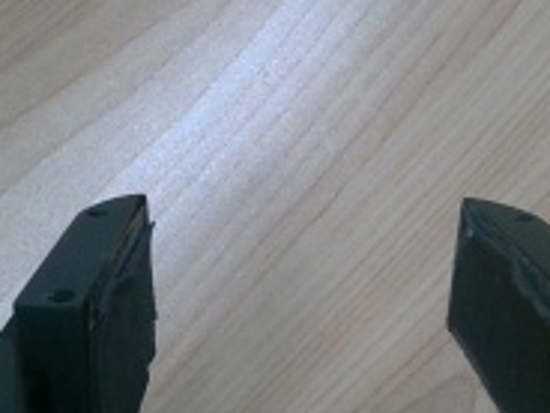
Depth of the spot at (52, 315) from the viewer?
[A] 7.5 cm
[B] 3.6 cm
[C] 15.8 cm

A

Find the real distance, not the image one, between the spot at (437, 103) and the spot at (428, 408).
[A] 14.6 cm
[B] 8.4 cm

B

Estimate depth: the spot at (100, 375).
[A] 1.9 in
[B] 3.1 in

B

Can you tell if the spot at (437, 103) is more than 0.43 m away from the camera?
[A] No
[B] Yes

A

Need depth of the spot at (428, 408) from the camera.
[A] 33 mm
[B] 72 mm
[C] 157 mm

C

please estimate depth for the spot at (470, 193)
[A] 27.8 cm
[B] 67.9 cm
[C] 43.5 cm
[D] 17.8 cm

D

